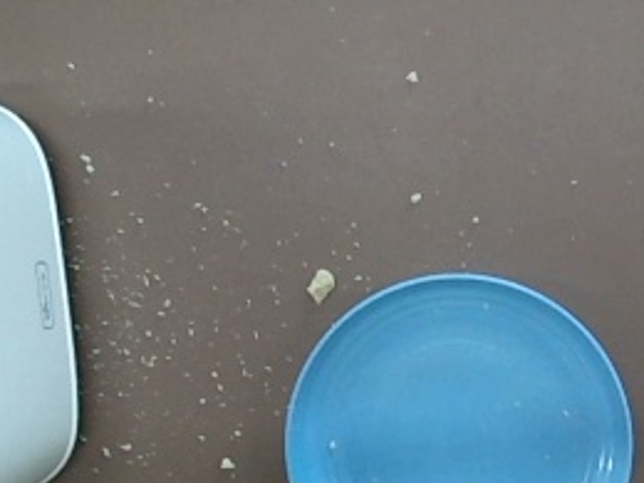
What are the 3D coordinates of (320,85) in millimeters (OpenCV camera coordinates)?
(1, -89, 567)

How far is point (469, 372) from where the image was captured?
54.9 cm

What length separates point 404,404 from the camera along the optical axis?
55.5 centimetres

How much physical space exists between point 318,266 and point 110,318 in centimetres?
12.9

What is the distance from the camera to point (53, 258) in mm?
566

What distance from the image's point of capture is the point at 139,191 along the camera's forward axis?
1.915ft

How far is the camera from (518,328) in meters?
0.54

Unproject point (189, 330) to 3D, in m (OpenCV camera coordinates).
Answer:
(-0.077, 0.054, 0.581)

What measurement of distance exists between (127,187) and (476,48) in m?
0.22

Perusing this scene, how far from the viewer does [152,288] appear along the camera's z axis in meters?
0.58

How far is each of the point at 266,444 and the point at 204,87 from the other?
21.3cm

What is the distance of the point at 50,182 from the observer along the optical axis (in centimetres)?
58.8

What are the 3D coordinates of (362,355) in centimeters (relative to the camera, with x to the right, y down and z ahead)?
(2.5, 6.6, 55.3)

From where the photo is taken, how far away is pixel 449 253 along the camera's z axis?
557 millimetres

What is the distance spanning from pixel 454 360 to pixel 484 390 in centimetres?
2.5

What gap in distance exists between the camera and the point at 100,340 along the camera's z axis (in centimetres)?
58.9

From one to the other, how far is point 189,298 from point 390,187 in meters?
0.14

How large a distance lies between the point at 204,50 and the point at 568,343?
10.61 inches
